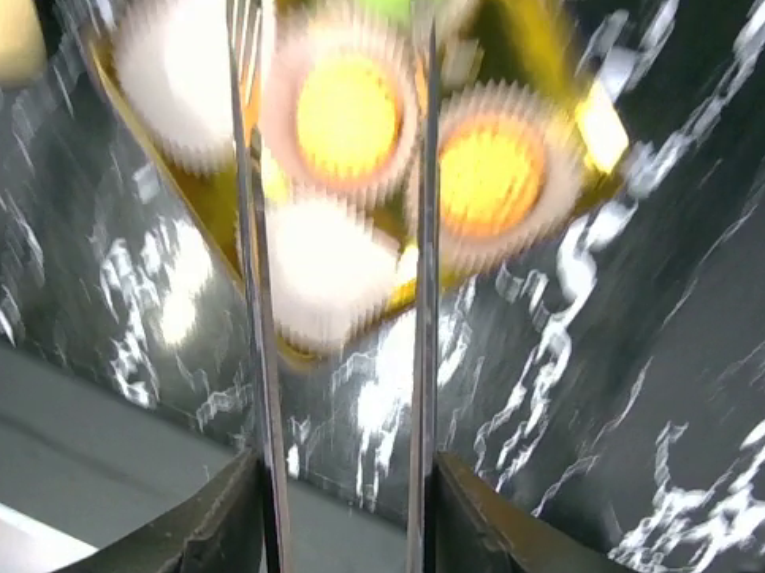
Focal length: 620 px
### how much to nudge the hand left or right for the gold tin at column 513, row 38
Right 6.9 centimetres.

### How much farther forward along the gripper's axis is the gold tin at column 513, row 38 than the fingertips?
Approximately 19.0 centimetres.

